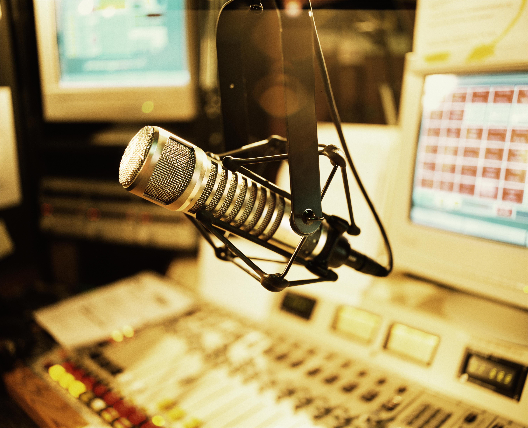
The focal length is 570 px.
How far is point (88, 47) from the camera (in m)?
1.028
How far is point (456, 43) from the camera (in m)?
0.741
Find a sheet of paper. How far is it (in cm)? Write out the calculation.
Location: (113, 310)
Endpoints: (41, 325), (184, 292)
Span in pixels = √((184 - 41)² + (325 - 292)²) = 147 px
Physical span ≈ 24.0 cm
Depth = focal length · physical span / span in pixels = 570 · 24.0 / 147 = 93.1 cm
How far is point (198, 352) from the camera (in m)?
0.808
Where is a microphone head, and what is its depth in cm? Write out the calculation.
Location: (162, 168)
Endpoints: (125, 150), (200, 184)
Span in pixels = √((200 - 125)² + (184 - 150)²) = 82 px
Physical span ≈ 7.8 cm
Depth = focal length · physical span / span in pixels = 570 · 7.8 / 82 = 54.2 cm
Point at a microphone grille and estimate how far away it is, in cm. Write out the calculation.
Location: (171, 172)
Endpoints: (159, 200), (183, 144)
Span in pixels = √((183 - 159)² + (200 - 144)²) = 61 px
Physical span ≈ 5.8 cm
Depth = focal length · physical span / span in pixels = 570 · 5.8 / 61 = 54.2 cm
